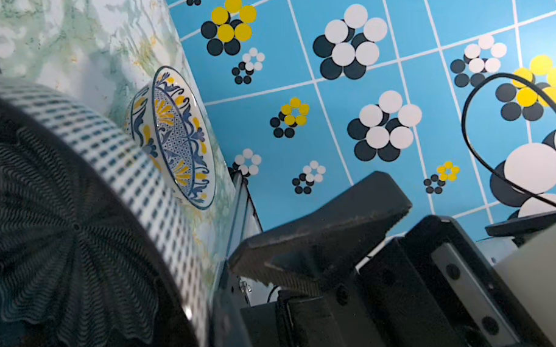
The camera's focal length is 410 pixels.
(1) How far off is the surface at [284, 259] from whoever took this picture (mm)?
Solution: Roughly 187 mm
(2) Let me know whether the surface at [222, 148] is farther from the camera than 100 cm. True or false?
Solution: False
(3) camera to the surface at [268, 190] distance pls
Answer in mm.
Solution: Roughly 733 mm
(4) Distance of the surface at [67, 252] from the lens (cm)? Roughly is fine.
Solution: Roughly 13 cm
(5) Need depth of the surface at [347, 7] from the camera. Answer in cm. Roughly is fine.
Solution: Roughly 62 cm
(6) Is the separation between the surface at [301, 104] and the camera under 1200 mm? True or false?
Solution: True
